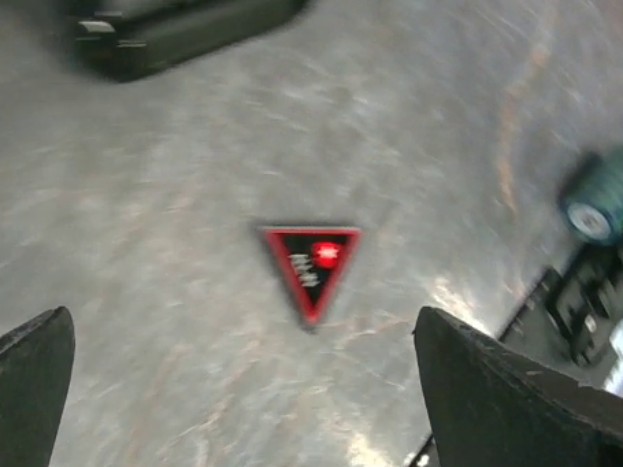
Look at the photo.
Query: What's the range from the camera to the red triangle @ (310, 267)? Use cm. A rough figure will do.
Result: Roughly 33 cm from the viewpoint.
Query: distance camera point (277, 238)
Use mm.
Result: Estimated at 314 mm.
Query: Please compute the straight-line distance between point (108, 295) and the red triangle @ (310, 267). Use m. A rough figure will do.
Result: I get 0.11 m.
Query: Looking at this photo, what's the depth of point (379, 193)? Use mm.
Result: About 362 mm.
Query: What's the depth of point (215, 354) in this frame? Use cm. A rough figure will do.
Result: 30 cm.
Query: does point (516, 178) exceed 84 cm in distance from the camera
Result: no
